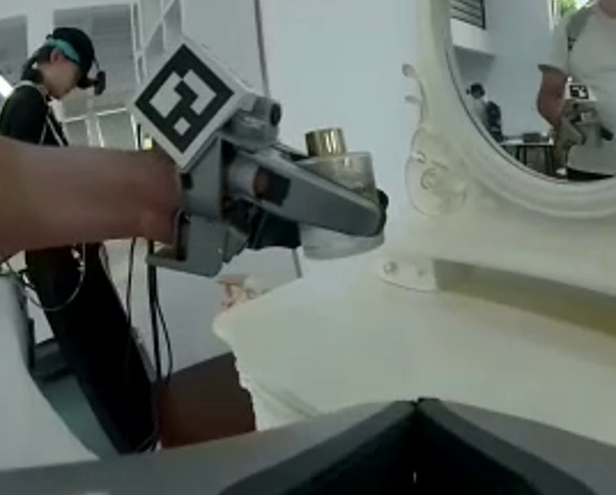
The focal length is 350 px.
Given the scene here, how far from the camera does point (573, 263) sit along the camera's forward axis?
0.40 metres

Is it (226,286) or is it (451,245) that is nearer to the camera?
(451,245)

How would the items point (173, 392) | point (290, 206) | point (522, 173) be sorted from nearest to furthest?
point (290, 206) → point (522, 173) → point (173, 392)

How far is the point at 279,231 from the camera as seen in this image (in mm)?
294

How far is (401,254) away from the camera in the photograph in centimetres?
63.0

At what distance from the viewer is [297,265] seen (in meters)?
1.42

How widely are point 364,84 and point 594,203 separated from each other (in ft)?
1.93

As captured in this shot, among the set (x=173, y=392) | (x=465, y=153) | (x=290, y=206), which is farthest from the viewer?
(x=173, y=392)

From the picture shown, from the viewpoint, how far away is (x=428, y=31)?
21.57 inches

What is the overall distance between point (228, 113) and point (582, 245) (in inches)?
20.29

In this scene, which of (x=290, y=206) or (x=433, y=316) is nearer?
(x=290, y=206)

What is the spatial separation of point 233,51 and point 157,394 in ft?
3.67

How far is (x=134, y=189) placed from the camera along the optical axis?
0.858ft

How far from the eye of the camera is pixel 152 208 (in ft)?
0.88

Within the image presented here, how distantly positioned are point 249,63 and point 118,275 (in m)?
0.82

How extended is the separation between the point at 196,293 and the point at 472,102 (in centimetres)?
101.4

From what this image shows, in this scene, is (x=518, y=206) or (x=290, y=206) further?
(x=518, y=206)

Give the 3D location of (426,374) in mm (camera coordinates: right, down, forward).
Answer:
(147, 167, 419)

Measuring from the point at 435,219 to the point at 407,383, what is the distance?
36.6 centimetres

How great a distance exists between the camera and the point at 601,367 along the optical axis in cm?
31.7

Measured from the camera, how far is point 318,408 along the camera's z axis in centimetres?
41.9

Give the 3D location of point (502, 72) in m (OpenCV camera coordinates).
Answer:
(0.323, -0.313, 0.500)

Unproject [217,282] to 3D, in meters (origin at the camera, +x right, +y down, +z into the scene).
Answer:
(-0.309, 0.116, 1.224)
